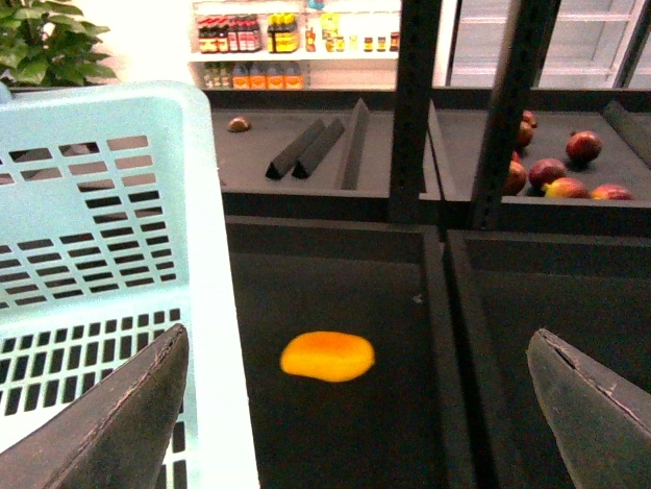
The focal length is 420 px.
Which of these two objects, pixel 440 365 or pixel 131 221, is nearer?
pixel 131 221

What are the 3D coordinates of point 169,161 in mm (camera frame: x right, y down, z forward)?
(-109, -58, 289)

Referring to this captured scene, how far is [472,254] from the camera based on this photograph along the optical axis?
73.4 centimetres

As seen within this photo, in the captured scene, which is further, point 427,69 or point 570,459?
point 427,69

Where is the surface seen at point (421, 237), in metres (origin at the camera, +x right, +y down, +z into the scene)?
(0.170, -0.013, 0.737)

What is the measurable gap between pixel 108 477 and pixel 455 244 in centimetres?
70.2

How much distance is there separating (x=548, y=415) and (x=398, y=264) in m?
0.671

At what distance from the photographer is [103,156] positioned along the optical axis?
0.911 feet

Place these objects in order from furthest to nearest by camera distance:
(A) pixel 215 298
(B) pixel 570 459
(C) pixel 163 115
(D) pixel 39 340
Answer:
(D) pixel 39 340, (C) pixel 163 115, (A) pixel 215 298, (B) pixel 570 459

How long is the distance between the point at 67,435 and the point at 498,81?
695 mm

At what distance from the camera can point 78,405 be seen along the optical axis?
0.232 ft

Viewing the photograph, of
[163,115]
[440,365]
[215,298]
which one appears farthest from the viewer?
[440,365]

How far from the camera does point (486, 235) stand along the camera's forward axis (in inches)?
28.76

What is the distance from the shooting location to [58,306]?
0.361 meters

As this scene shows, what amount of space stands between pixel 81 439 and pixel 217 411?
79mm

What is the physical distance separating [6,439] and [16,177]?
19.9 cm

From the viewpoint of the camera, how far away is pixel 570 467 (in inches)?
3.38

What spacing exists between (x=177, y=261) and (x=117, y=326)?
0.079 m

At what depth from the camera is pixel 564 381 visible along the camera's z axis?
0.283 feet

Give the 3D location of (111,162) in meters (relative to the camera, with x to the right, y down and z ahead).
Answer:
(-0.146, -0.056, 0.281)

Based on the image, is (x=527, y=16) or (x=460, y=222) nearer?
(x=527, y=16)

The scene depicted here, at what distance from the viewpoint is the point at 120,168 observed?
289 mm

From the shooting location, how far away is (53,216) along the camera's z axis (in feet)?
0.983
